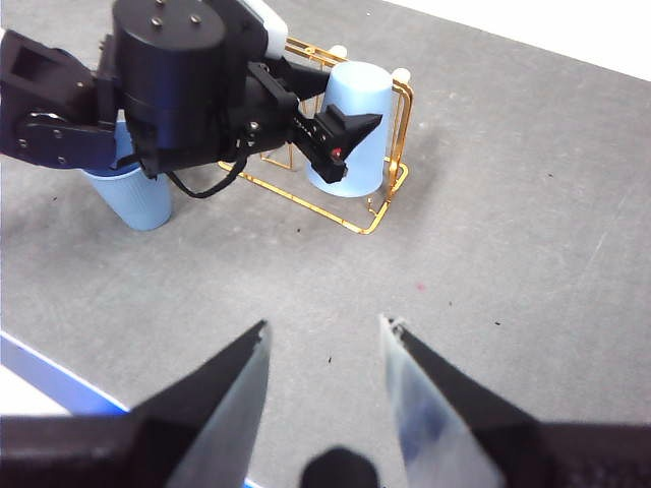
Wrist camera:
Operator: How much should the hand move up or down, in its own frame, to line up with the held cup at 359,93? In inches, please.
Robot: Up by 2.0 inches.
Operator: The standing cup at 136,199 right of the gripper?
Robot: No.
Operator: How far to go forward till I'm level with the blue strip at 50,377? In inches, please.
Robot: About 10.0 inches.
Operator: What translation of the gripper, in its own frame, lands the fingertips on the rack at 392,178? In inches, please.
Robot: Right by 2.8 inches, down by 2.1 inches, forward by 16.6 inches.
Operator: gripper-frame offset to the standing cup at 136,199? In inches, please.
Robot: Left by 8.1 inches, down by 2.4 inches, forward by 14.0 inches.
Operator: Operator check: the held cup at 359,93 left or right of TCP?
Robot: Right.
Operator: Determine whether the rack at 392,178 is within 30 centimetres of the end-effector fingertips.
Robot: No.
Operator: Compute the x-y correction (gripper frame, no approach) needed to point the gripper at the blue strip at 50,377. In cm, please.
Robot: Left by 27.4 centimetres, down by 21.2 centimetres.
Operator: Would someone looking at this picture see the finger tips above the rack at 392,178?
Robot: No.
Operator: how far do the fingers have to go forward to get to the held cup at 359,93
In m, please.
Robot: About 0.256 metres.
